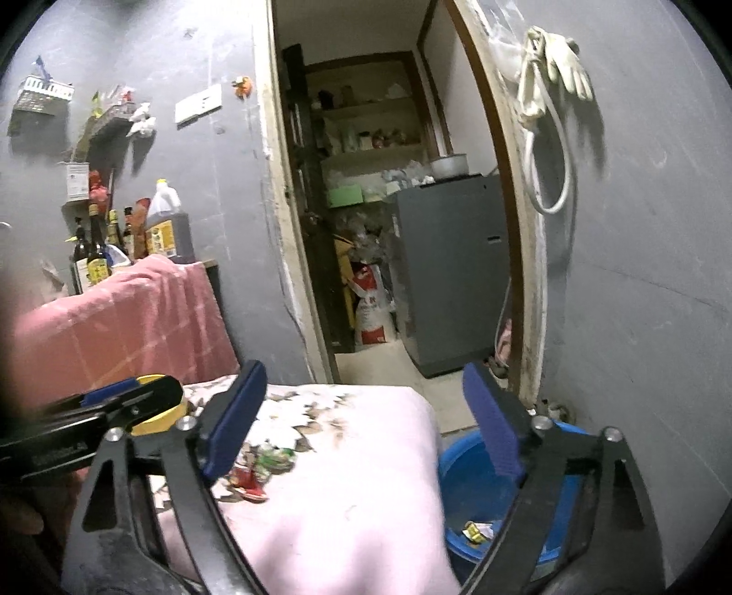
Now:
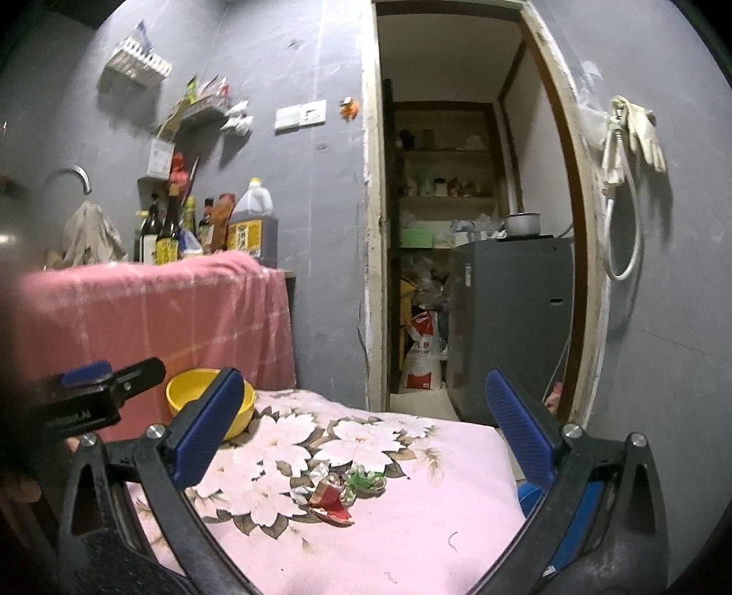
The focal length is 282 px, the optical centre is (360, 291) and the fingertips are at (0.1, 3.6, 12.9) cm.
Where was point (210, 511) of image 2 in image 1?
[158, 502]
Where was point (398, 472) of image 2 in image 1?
[306, 446]
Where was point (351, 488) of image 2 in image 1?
[263, 466]
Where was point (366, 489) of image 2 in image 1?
[275, 466]
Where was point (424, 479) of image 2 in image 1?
[329, 451]
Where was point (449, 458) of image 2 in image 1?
[356, 428]
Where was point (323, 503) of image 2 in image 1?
[241, 483]
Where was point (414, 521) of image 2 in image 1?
[319, 494]
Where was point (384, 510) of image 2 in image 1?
[294, 484]
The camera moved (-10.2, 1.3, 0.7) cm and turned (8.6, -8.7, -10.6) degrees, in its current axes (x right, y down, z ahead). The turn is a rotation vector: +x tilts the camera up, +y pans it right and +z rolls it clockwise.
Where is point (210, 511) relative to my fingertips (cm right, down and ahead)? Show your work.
Same point in image 1: (158, 502)
Lens distortion: too large to triangulate
Depth by eye ≈ 18.7 cm
Right of the camera ≈ -15.1 cm
Down from the camera ≈ 22.1 cm
Offset = (right, down, depth) - fingertips = (-15.1, 22.1, 18.7) - (0.1, 3.6, 12.9) = (-15.2, 18.5, 5.8) cm
Between the fingers? no
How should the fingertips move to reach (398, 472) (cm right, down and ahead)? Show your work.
Same point in image 1: (306, 446)
Lens distortion: too large to triangulate
Depth by eye ≈ 27.3 cm
Right of the camera ≈ 4.3 cm
Down from the camera ≈ 20.7 cm
Offset = (right, down, depth) - fingertips = (4.3, 20.7, 27.3) - (0.1, 3.6, 12.9) = (4.2, 17.1, 14.4) cm
Between the fingers? no
